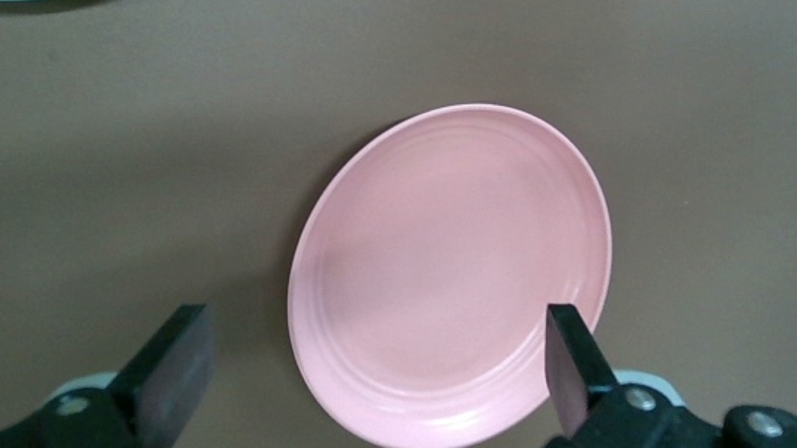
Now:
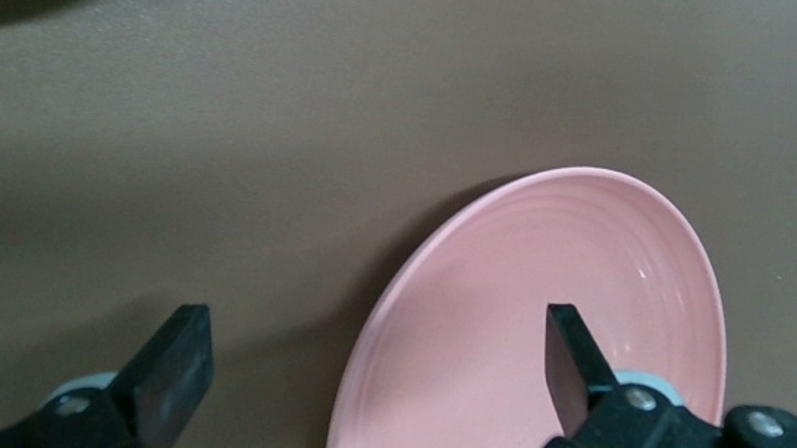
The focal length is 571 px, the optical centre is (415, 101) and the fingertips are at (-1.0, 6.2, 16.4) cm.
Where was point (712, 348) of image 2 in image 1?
[601, 249]
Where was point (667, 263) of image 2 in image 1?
[566, 184]
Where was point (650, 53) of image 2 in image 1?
[565, 17]
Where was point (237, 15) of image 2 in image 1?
out of view
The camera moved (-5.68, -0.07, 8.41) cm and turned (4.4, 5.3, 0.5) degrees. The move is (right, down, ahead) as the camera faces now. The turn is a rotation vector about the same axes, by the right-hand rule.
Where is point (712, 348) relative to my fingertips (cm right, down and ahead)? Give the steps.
In image 1: (601, 249)
Lens distortion: small
Without the rotation = (601, 249) rotated by (-4.4, -5.3, -0.5) degrees = (549, 291)
Disparity in x = 549 - 712 = -163 px
Pixels from centre = 549 - 415 = 134 px
Depth = (focal length * move right - pixels from centre * move ahead) / disparity = (571 * (-5.68) - 134 * 8.41) / (-163) = (-3243.28 - 1126.94) / (-163) = -4370.22 / (-163) = 26.8 cm
Right of the camera ≈ 14.1 cm
Down from the camera ≈ 11.7 cm
From the fingertips = (right, down, depth) - fingertips = (14.1, 11.7, 26.8) - (-1.0, 6.2, 16.4) = (15.1, 5.5, 10.4) cm
Between the fingers? no
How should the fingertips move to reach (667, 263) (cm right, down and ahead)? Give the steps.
In image 1: (566, 184)
Lens distortion: small
Without the rotation = (566, 184) rotated by (-4.4, -5.3, -0.5) degrees = (513, 226)
Disparity in x = 513 - 667 = -154 px
Pixels from centre = 513 - 415 = 98 px
Depth = (focal length * move right - pixels from centre * move ahead) / disparity = (571 * (-5.68) - 98 * 8.41) / (-154) = (-3243.28 - 824.18) / (-154) = -4067.46 / (-154) = 26.4 cm
Right of the camera = (x - centre x) * depth / focal length = (667 - 415) * 26.4 / 571 = 11.7 cm
Down from the camera = (y - centre y) * depth / focal length = (263 - 101) * 26.4 / 571 = 7.5 cm
From the fingertips = (right, down, depth) - fingertips = (11.7, 7.5, 26.4) - (-1.0, 6.2, 16.4) = (12.7, 1.3, 10.0) cm
Between the fingers? no
